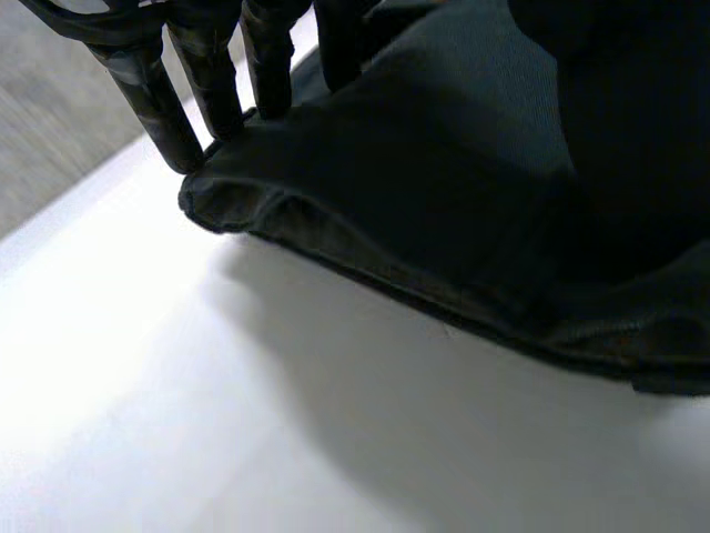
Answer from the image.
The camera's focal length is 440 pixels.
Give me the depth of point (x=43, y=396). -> around 0.200 m
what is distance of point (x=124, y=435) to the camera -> around 0.159 m
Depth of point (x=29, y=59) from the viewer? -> around 0.484 m
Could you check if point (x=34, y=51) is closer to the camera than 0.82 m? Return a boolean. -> true
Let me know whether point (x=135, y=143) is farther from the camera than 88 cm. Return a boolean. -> false
